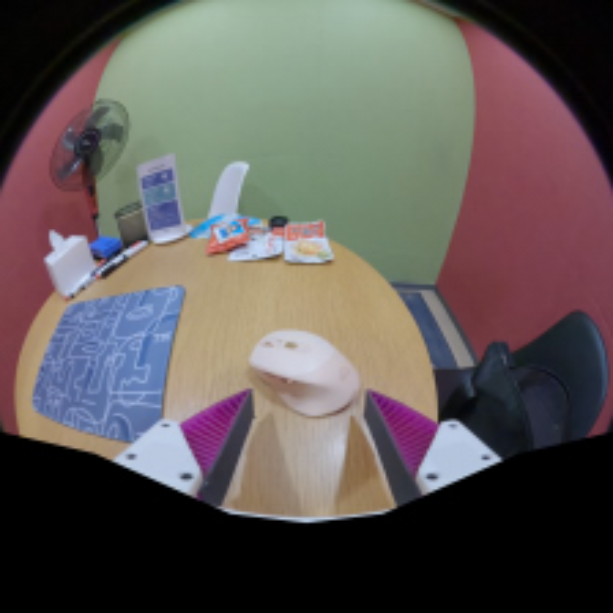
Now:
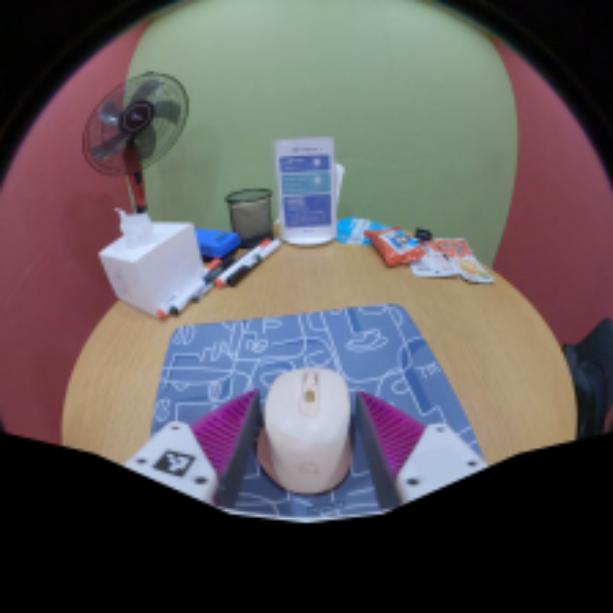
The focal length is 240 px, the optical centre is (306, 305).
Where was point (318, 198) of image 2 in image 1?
[168, 204]
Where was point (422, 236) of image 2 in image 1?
[276, 224]
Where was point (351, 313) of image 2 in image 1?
[146, 293]
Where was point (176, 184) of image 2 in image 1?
[129, 191]
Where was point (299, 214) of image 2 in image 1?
[158, 219]
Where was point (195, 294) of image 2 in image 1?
[83, 284]
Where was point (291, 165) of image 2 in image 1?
[148, 182]
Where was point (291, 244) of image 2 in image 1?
[155, 243]
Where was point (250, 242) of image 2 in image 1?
[130, 244]
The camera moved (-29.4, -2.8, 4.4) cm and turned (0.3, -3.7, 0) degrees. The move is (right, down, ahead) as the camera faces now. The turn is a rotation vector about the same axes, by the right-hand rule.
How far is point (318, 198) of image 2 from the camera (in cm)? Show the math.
In image 1: (168, 204)
Lens distortion: too large to triangulate
Estimated depth: about 39.7 cm
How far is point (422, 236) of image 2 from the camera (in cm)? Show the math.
In image 1: (276, 224)
Lens distortion: too large to triangulate
Estimated depth: about 46.8 cm
